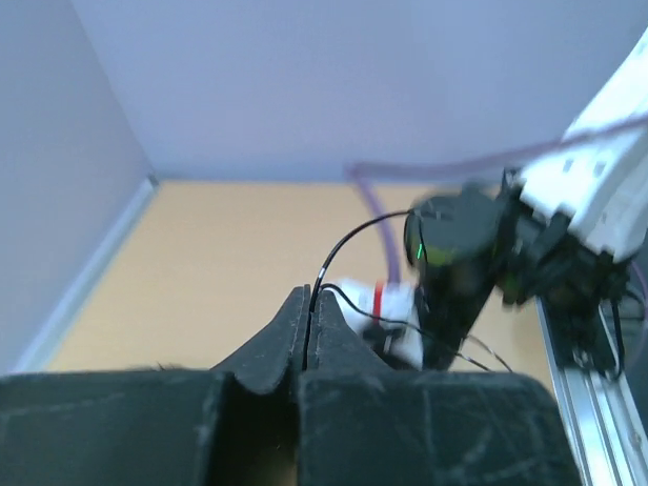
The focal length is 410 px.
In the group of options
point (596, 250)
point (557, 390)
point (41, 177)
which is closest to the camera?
point (596, 250)

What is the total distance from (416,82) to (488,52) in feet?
0.383

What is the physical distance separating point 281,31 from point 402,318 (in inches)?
22.51

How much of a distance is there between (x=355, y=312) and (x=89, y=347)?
541 millimetres

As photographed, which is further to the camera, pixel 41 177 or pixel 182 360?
pixel 41 177

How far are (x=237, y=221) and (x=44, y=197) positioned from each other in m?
0.305

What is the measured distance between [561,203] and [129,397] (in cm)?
34.7

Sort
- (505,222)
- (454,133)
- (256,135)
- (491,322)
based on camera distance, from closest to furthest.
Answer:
(505,222)
(491,322)
(454,133)
(256,135)

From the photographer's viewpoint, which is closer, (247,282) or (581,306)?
(581,306)

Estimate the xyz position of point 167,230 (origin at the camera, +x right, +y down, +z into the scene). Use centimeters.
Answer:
(-29.4, -2.3, 77.8)

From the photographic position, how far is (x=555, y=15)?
0.581 metres

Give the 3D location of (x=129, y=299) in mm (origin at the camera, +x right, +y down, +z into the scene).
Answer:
(-317, 92, 672)

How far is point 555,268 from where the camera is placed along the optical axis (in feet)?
1.051

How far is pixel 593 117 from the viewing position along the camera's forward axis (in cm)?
31.1

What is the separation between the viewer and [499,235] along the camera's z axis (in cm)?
27.9

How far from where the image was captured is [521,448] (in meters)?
0.030

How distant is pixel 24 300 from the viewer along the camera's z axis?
61.2 cm

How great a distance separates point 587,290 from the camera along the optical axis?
0.475 metres

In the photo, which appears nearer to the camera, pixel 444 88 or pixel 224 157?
pixel 444 88

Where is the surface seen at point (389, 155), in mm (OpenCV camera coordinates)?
(126, -168, 789)

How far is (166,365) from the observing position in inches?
22.87

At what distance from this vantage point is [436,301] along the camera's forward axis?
0.301 meters

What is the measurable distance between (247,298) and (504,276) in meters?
0.423
